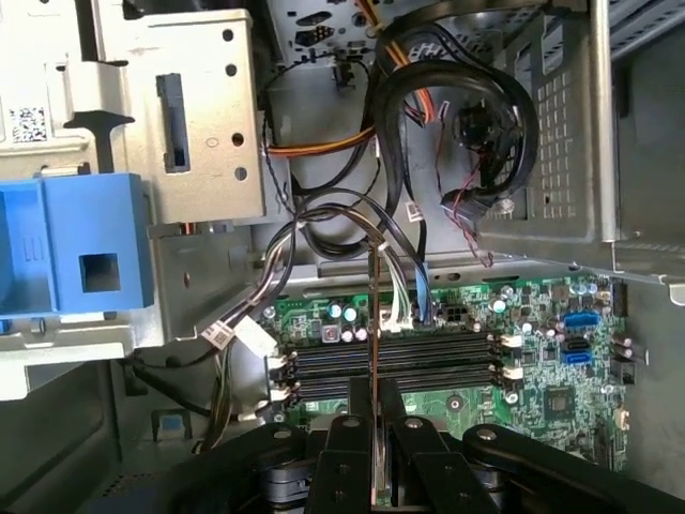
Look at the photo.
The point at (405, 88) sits 17.5 cm from the camera.
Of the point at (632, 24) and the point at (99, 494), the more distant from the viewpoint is the point at (99, 494).
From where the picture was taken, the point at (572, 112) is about 16.2 cm away.
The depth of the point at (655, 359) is 26.2 cm.
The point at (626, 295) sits 27.8 cm from the camera.
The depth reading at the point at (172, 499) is 8.1 cm.
